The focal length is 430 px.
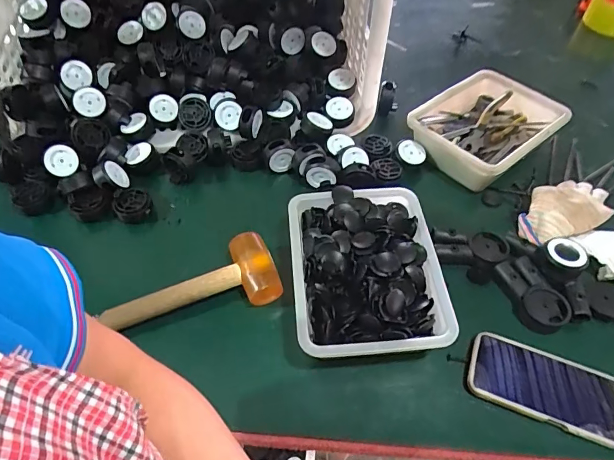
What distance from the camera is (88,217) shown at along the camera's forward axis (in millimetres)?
660

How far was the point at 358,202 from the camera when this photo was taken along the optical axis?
23.19 inches

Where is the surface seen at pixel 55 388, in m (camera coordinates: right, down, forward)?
(-0.135, 0.085, 0.231)

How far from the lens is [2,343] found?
0.214 m

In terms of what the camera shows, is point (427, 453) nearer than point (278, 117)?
Yes

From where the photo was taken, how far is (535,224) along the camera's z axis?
633mm

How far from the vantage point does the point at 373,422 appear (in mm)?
479

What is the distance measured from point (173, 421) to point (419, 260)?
0.336 m

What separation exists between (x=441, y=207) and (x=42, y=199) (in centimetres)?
63.3

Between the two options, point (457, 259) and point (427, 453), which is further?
point (457, 259)

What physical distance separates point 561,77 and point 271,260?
826 millimetres

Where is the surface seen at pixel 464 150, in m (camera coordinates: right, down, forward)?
(0.246, -0.124, 0.674)

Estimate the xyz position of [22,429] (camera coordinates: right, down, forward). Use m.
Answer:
(-0.133, 0.093, 0.201)

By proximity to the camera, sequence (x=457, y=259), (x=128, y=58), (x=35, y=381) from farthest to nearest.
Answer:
1. (x=128, y=58)
2. (x=457, y=259)
3. (x=35, y=381)

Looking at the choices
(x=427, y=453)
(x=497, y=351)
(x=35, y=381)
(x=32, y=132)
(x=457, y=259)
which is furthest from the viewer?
(x=32, y=132)

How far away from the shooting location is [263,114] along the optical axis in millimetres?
735

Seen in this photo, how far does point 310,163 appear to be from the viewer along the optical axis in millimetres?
673

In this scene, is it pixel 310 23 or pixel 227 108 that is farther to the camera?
pixel 310 23

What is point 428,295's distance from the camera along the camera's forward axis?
523 mm

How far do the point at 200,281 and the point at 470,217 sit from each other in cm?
43.7

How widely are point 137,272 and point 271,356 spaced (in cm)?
29.0

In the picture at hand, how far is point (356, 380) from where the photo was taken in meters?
0.511

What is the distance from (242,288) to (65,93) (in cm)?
48.1
